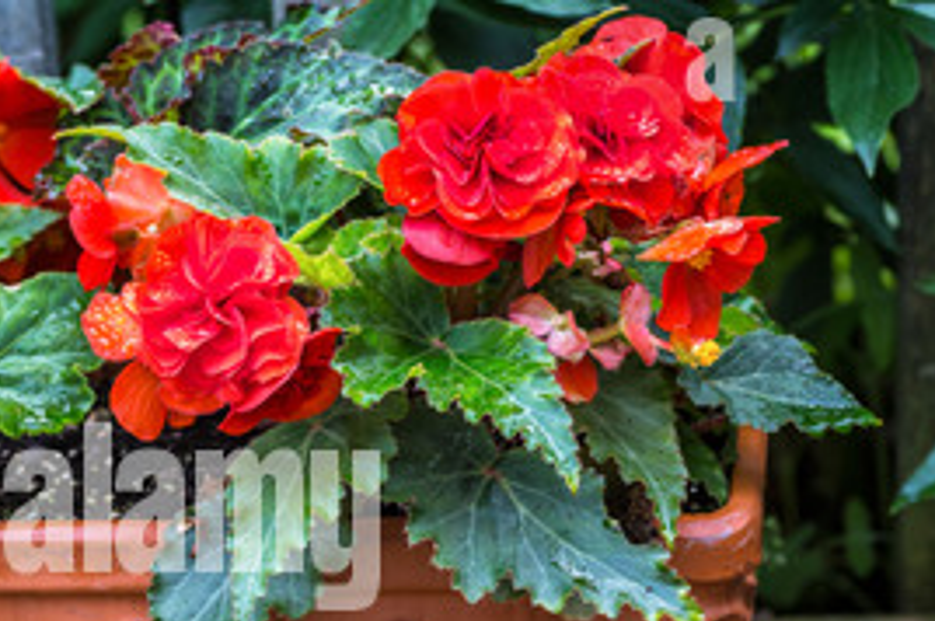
Let me know whether the red begonia flower seen at (x=207, y=326) exceeds 5.9 centimetres in width. Answer yes or no.
yes

Please compute the straight-line distance between the green leaf seen at (x=525, y=525) and the red begonia flower seen at (x=207, y=326). Give it in centimetres.
approximately 13.4 centimetres

How far does the red begonia flower seen at (x=207, y=326) lie from the point of view of this shot, in centimetres?
approximately 101.5 centimetres

